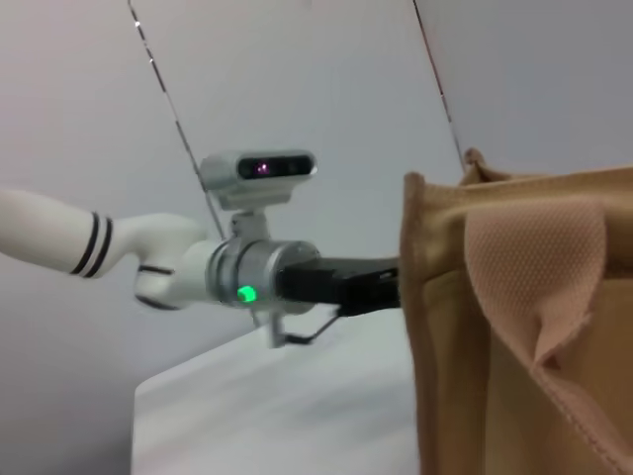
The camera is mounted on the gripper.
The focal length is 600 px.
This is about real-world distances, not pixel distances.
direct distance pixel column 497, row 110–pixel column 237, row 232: 0.47 m
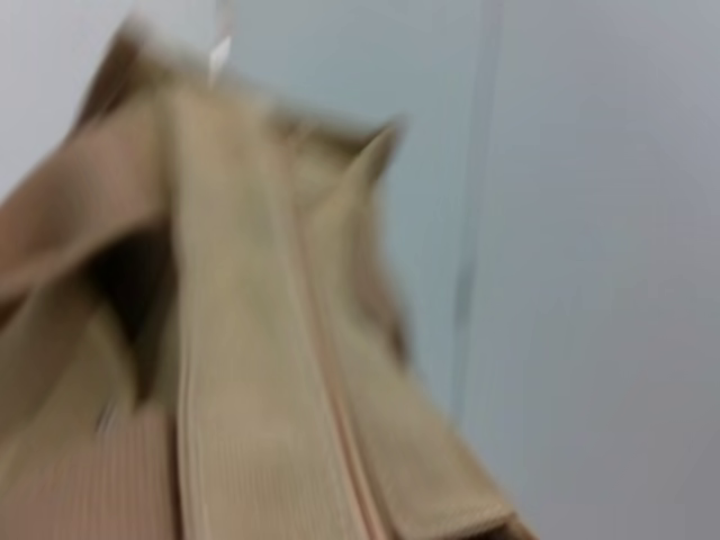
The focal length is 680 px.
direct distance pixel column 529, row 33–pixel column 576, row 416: 0.27 m
